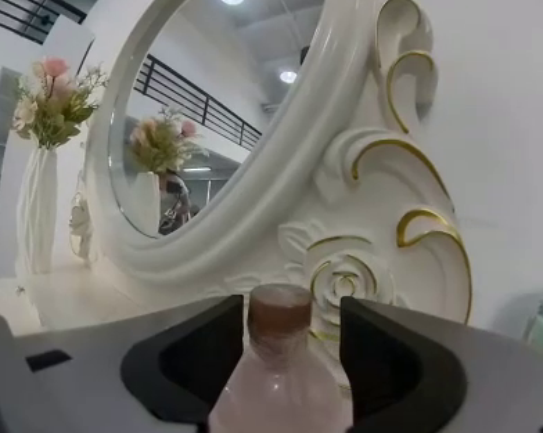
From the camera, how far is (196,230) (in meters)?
0.183

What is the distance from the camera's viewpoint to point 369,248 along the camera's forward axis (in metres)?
0.125

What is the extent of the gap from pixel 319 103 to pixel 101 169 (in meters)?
0.401

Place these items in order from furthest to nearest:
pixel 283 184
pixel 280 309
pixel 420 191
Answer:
pixel 283 184 → pixel 420 191 → pixel 280 309

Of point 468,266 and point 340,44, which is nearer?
point 468,266

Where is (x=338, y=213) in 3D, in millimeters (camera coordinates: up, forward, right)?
(2, 136, 45)

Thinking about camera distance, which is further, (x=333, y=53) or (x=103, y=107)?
(x=103, y=107)

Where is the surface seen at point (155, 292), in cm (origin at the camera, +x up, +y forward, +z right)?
(-9.1, 22.8, -13.7)

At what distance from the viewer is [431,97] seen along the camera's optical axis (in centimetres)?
12.5

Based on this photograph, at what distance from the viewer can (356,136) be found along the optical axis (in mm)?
126

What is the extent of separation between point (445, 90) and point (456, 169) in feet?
0.221

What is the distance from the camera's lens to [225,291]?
18.1cm

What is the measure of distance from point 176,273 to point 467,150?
0.274 meters

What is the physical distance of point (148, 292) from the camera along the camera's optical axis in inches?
9.28

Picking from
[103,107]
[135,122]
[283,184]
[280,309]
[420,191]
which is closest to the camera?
[280,309]

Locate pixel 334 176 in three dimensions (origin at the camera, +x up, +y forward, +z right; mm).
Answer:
(27, 135, 42)

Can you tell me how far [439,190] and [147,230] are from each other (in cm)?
34.8

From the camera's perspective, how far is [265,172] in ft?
0.494

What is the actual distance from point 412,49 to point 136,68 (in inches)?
21.25

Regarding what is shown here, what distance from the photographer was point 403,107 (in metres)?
0.116

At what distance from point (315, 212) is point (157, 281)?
0.187 meters

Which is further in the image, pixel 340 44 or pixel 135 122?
pixel 135 122

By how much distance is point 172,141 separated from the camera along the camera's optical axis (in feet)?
1.339
